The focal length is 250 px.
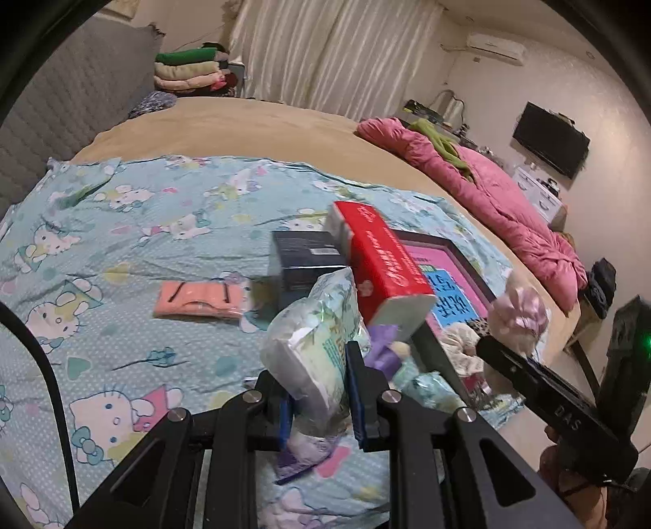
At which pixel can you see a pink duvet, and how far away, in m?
(488,195), 0.846 m

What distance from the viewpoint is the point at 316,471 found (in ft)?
0.535

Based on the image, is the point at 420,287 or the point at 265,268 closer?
the point at 420,287

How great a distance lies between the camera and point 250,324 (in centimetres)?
25.4

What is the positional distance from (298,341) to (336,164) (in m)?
0.696

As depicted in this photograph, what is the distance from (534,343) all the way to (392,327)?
0.410ft

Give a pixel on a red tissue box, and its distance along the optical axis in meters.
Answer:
[383,261], 0.251 meters

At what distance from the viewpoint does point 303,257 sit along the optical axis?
0.257 m

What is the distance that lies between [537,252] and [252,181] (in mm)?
939

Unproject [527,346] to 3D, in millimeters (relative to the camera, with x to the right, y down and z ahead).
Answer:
(160, 48, 142)

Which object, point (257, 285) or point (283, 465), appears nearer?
point (283, 465)

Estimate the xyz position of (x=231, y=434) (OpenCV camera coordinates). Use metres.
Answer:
(-0.026, 0.043, 0.059)

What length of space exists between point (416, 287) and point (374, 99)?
3248mm

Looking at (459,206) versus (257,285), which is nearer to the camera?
(257,285)

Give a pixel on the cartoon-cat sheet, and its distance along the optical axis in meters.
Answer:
[122,228], 0.274 meters

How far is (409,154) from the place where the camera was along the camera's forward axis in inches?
38.38

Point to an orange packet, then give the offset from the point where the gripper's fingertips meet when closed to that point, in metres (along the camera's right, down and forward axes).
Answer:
(199, 299), offset (-0.124, -0.020, 0.101)

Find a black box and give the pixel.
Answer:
(305, 261)

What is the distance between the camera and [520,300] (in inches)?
5.89

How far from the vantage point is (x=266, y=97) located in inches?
81.39

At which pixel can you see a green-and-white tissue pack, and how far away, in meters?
[313,338], 0.087 meters

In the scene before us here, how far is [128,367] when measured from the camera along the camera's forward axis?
0.168m

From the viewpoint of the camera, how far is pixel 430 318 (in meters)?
0.331
